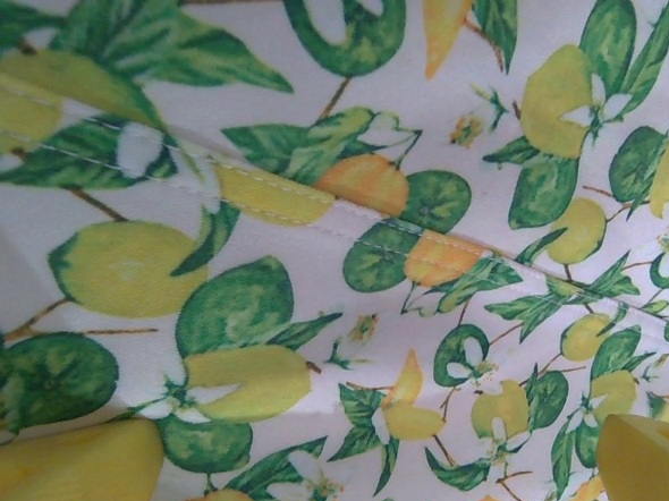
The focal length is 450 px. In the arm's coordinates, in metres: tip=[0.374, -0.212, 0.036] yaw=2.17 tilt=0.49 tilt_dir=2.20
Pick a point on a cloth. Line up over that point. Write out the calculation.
Cloth: pixel (377, 246)
Spot straight below the gripper: (343, 396)
Offset right in the image ≈ 0.010 m
Offset up in the image ≈ 0.036 m
Image right, in the arm's axes = (cos(yaw), sin(yaw)) = (cos(2.17), sin(2.17)) = (-0.564, 0.826)
Image up, in the arm's axes = (-sin(yaw), cos(yaw)) = (-0.826, -0.564)
Move = offset right · image right + offset up · image up = 0.010 · (-0.564, 0.826) + 0.036 · (-0.826, -0.564) = (-0.035, -0.012) m
Target = tip + move = (0.374, -0.212) + (-0.035, -0.012) = (0.339, -0.224) m
Length of the move = √((-0.035)² + (-0.012)²) = 0.037 m
Lined up before moving (within 0.02 m)? 0.037 ≥ 0.02, so no
